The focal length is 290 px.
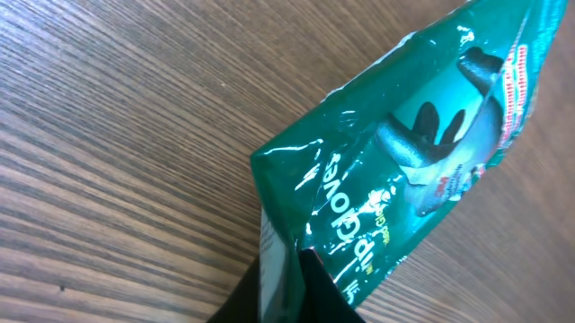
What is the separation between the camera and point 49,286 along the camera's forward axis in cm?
11.5

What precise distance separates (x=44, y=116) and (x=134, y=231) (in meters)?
0.055

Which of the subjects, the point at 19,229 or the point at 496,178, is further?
the point at 496,178

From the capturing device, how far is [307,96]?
0.150 meters

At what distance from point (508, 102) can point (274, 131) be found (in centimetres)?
15.6

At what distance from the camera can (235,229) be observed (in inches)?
5.69

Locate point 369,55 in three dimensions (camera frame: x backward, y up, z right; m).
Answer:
(-0.163, 0.060, 0.046)

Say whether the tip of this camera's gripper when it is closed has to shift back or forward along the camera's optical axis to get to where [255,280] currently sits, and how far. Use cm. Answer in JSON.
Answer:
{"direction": "back", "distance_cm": 2.4}

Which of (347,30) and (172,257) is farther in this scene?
(347,30)

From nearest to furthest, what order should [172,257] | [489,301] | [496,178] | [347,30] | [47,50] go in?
[47,50]
[172,257]
[347,30]
[496,178]
[489,301]

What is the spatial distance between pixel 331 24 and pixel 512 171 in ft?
0.695

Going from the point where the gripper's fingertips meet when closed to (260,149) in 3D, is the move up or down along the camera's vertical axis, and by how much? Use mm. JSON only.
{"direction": "up", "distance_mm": 40}

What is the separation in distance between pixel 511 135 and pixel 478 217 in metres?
0.072

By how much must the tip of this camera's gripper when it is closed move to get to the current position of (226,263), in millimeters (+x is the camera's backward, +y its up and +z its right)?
(-50, -17, -30)

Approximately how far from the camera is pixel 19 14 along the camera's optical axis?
0.323ft

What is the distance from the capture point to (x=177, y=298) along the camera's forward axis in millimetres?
137

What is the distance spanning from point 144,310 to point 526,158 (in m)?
0.311

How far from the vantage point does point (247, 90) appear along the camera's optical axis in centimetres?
13.6

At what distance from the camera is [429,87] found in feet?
0.504

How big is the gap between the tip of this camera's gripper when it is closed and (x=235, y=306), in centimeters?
3.8

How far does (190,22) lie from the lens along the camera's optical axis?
0.401ft

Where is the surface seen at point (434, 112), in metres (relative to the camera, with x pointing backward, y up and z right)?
(-0.156, 0.027, 0.078)

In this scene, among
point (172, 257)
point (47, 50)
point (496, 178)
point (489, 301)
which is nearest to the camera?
point (47, 50)

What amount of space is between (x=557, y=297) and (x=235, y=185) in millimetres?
403

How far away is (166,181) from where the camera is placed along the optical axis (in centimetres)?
12.7

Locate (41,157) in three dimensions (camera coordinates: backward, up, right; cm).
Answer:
(-10.7, 0.2, -9.2)
